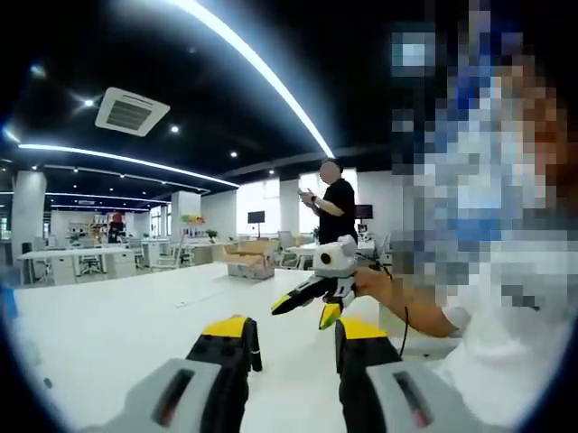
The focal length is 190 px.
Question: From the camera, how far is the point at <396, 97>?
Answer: Close to 2.14 m.

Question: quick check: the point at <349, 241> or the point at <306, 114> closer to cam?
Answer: That's the point at <349, 241>.

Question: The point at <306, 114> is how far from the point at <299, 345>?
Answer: It's about 2.77 m.

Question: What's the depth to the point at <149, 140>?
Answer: About 2.67 m.

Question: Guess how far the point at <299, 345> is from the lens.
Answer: About 0.36 m from the camera.

